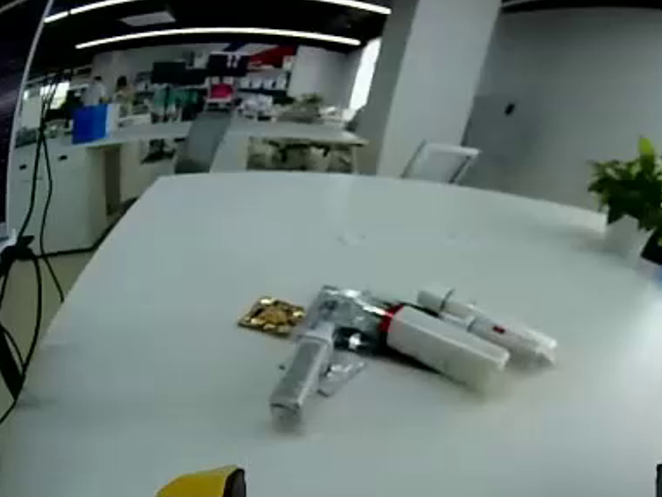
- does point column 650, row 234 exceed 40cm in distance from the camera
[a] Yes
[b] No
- a
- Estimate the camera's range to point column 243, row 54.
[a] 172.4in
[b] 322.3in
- a
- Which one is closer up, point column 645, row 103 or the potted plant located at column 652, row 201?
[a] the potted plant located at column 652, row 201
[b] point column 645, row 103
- a
